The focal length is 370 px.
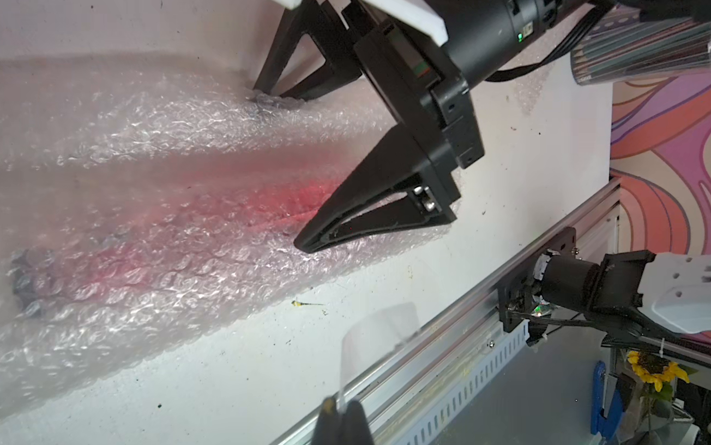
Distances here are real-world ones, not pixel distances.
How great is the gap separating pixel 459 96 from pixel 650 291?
14.12 inches

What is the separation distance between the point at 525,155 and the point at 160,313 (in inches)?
16.72

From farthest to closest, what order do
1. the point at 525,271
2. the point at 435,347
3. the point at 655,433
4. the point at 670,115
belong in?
the point at 655,433 > the point at 670,115 > the point at 525,271 > the point at 435,347

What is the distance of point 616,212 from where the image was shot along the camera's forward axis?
0.690 metres

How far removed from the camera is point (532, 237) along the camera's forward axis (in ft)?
1.650

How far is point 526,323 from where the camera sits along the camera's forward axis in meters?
0.519

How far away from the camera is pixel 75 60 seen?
0.167 metres

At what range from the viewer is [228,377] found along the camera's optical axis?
0.247 metres

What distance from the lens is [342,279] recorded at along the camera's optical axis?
0.982 feet

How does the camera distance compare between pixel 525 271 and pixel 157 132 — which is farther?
pixel 525 271

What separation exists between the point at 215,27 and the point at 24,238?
0.143 m

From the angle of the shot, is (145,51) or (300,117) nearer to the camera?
(145,51)

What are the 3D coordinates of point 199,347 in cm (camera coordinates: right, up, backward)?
(-10.0, -7.5, -23.1)

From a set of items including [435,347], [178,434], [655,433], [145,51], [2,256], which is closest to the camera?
[2,256]

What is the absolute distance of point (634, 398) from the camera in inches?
28.72

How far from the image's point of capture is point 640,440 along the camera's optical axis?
0.936 meters

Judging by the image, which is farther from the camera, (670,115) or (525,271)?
(670,115)

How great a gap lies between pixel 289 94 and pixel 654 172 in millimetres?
673

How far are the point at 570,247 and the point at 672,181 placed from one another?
0.755 feet

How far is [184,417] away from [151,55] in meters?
0.205

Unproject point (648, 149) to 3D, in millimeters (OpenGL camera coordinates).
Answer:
(482, 114, -634)

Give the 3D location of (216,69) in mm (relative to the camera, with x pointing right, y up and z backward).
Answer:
(-83, 85, -210)

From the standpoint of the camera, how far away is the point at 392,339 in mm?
352
